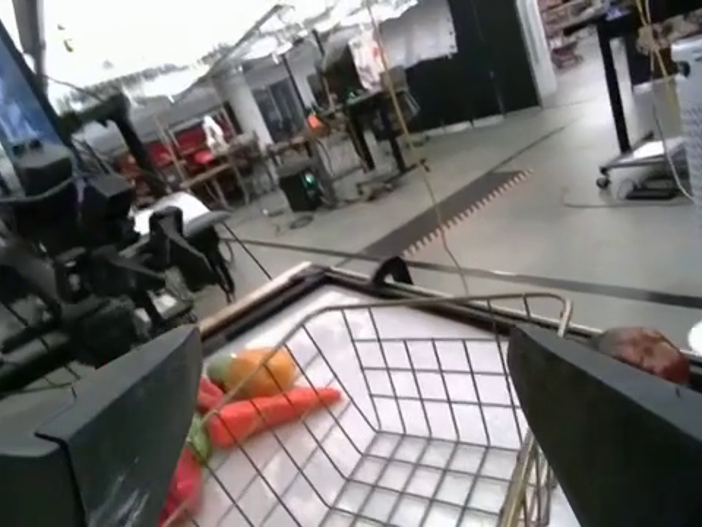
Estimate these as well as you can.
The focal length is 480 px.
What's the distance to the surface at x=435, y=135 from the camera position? Approximately 606 centimeters.
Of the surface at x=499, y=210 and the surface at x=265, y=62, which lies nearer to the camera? The surface at x=499, y=210 is in front.
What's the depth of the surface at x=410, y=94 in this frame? I'd say 552 centimeters.
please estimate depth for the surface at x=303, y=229 Roughly 460 centimeters from the viewpoint.
